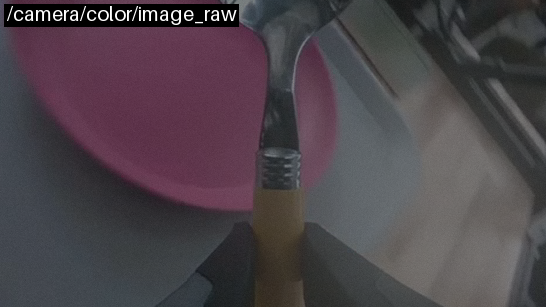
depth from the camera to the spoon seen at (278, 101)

Around 3.9 inches.

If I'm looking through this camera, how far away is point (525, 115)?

Around 24.8 inches.

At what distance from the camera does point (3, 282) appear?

Around 6.9 inches.

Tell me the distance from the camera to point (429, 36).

Around 24.0 inches.

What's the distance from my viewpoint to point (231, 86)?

Around 12.7 inches.

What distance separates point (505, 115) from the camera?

Around 24.6 inches.

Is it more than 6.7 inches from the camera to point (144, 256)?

Yes.

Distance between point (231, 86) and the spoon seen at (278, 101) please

Around 9.1 inches.

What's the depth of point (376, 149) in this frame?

Around 16.2 inches.

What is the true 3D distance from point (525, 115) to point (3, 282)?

Around 27.9 inches.

